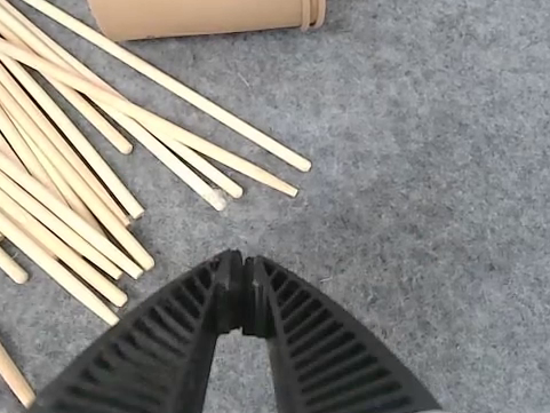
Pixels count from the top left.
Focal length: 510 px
<question>How much extra distance from the camera does the point at column 414, row 93 have compared with the point at column 293, row 290?
1) 21.6 cm 2) 12.2 cm</question>
<answer>2</answer>
<question>Give me the range from the camera to the point at column 14, row 151.
1) 22.3 cm 2) 15.5 cm</question>
<answer>1</answer>
<question>What's the z-distance of the point at column 504, row 160 from the camera?
1) 23.8 cm 2) 104.1 cm 3) 49.7 cm</question>
<answer>1</answer>
<question>Camera distance of the point at column 365, row 153?
1) 47.0 cm 2) 5.8 cm 3) 23.4 cm 4) 11.7 cm</question>
<answer>3</answer>
<question>Is the point at column 409, row 284 at less than 30 cm from the camera?
1) Yes 2) No</question>
<answer>1</answer>
<question>Tell me how far into the scene the point at column 132, row 105 sits, measured from the camera.
1) 22.4 cm 2) 7.1 cm 3) 12.6 cm</question>
<answer>1</answer>
<question>How far is it from the point at column 365, row 153 over to the point at column 409, row 284?
1) 1.4 cm 2) 6.1 cm 3) 3.0 cm 4) 0.7 cm</question>
<answer>2</answer>
